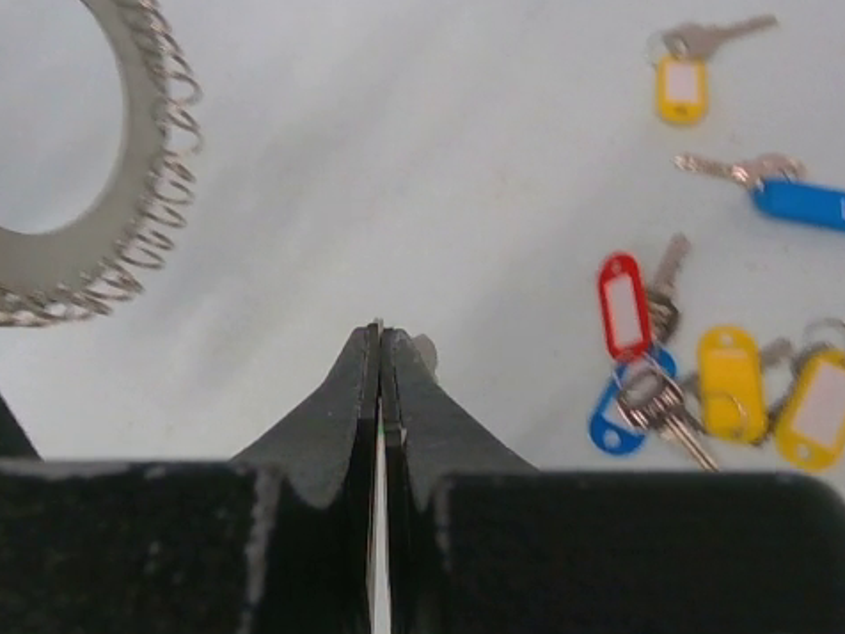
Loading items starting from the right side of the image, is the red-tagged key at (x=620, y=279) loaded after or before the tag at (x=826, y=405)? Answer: after
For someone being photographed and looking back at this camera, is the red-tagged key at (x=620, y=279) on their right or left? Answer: left
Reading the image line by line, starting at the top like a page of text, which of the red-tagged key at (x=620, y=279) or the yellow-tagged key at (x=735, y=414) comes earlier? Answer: the red-tagged key
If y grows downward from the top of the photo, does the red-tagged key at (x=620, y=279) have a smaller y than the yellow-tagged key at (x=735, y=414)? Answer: yes
